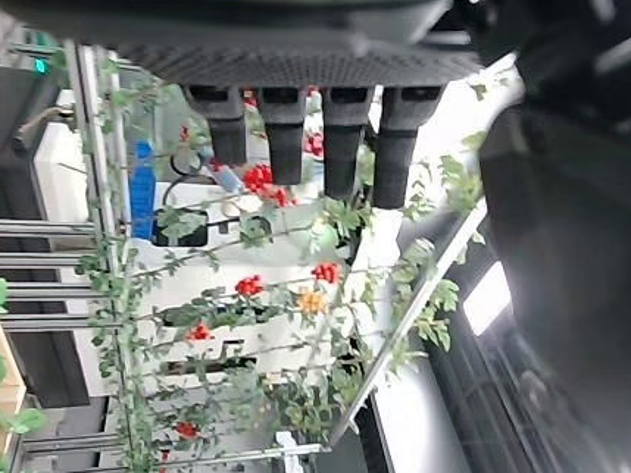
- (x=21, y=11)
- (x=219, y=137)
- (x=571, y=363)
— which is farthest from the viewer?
(x=219, y=137)

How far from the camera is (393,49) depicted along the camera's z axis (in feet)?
0.214

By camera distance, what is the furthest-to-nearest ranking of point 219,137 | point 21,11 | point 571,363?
1. point 219,137
2. point 571,363
3. point 21,11

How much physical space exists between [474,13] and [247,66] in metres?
0.035

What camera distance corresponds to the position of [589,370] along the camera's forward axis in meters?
0.072

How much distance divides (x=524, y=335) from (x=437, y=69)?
0.049 meters

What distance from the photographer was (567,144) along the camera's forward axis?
61mm

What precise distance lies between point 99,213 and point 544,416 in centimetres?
109.2

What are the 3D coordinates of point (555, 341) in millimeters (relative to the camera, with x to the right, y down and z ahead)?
(39, 17, 75)

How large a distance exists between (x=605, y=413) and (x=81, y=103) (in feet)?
3.110

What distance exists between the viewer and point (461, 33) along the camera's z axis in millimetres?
63

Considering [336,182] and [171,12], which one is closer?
[171,12]

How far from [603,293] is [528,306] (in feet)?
0.042

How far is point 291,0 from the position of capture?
0.053m

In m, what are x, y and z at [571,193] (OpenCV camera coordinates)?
(0.036, -0.006, 0.064)

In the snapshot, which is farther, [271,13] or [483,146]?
[483,146]

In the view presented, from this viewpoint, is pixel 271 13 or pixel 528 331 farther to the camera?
pixel 528 331

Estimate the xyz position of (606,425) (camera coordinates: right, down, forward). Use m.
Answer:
(0.047, 0.030, 0.075)

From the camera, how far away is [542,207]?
0.224ft

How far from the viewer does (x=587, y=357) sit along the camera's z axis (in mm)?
71

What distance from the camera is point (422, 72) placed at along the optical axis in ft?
0.244

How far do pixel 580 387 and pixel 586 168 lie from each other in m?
0.037

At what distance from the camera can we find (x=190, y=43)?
60 mm
